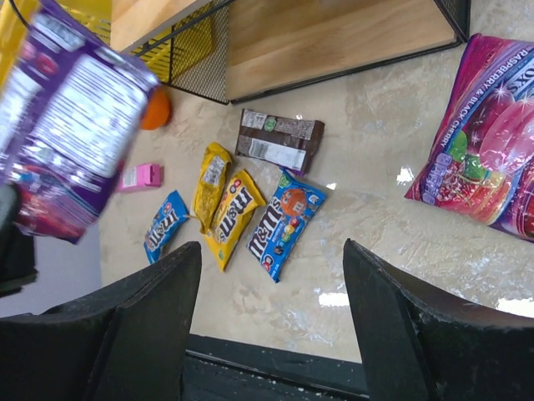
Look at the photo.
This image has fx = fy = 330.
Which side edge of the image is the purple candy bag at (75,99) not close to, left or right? right
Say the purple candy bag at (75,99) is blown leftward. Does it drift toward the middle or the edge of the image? the edge
